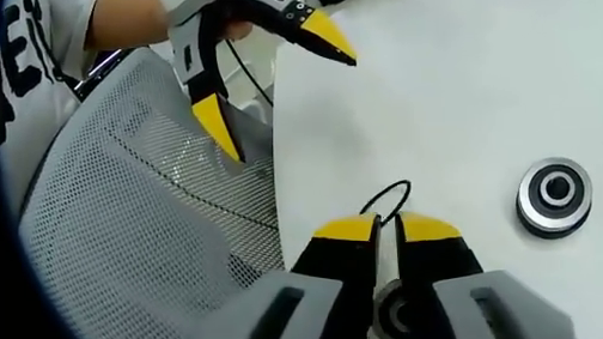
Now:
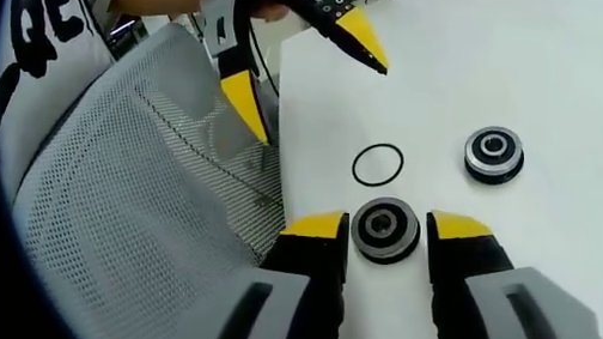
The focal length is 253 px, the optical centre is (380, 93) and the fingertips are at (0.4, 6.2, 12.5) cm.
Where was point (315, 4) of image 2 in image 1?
[278, 13]
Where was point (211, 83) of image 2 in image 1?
[184, 110]
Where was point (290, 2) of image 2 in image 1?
[252, 18]
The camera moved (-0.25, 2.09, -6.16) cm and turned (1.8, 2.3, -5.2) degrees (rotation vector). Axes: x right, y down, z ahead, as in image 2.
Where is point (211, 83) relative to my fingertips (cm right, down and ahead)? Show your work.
Match in image 1: (184, 110)
Lens distortion: too large to triangulate
Estimated depth ≈ 25.0 cm
Right of the camera ≈ -19.9 cm
Down from the camera ≈ -1.2 cm
Offset = (right, down, depth) - fingertips = (-19.9, -1.2, 25.0) - (0.4, 6.2, 12.5) = (-20.3, -7.4, 12.5) cm
If I closed now, would that point be between the fingertips? no
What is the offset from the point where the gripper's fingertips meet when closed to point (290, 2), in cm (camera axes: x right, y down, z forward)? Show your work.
Match in image 1: (252, 18)
Lens distortion: too large to triangulate
Estimated depth ≈ 18.1 cm
Right of the camera ≈ -7.1 cm
Down from the camera ≈ -7.1 cm
Offset = (right, down, depth) - fingertips = (-7.1, -7.1, 18.1) - (0.4, 6.2, 12.5) = (-7.5, -13.3, 5.6) cm
If I closed now, would that point be between the fingertips? no
